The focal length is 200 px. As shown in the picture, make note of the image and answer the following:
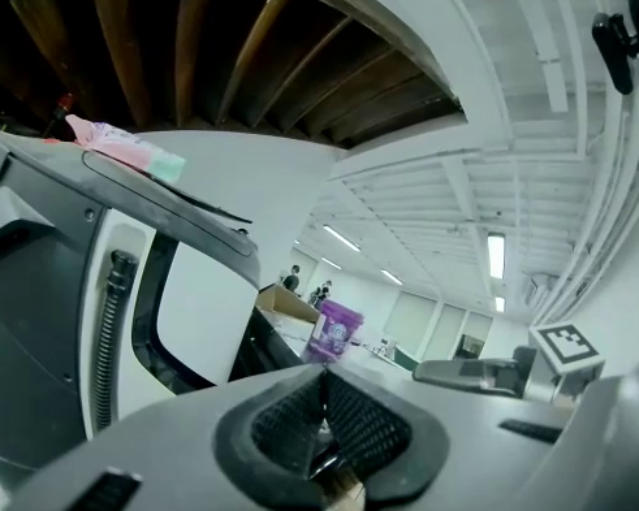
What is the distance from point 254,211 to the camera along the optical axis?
1.581 m

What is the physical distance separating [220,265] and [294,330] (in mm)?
450

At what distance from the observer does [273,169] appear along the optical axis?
5.270 feet

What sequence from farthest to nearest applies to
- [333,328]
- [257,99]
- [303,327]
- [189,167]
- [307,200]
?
[307,200], [189,167], [257,99], [303,327], [333,328]

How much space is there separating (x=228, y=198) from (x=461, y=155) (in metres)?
1.802

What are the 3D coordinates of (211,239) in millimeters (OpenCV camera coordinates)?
(-195, -30, 330)

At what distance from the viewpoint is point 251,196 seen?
5.063 ft

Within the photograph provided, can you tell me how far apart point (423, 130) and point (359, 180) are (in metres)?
1.357

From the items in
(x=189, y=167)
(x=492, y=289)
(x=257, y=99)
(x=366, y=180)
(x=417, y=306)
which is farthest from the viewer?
(x=417, y=306)

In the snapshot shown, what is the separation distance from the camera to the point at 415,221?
9.080 ft

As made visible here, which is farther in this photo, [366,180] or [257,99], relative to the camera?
[366,180]

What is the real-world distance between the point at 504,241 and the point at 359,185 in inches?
75.82

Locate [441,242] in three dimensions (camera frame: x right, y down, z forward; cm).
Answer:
(203.9, -23.9, 296.3)

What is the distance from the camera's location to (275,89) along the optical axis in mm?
943

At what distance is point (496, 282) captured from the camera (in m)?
2.724

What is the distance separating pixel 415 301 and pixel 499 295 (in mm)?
2172

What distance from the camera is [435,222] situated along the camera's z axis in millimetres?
2501

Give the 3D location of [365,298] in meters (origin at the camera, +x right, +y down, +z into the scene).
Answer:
(1.336, 1.254, 5.555)

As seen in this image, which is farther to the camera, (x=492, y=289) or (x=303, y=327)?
(x=492, y=289)

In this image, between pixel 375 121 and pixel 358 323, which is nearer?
pixel 358 323

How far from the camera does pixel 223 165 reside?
135.9 centimetres

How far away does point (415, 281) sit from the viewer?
4759mm

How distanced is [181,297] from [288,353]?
0.326 metres
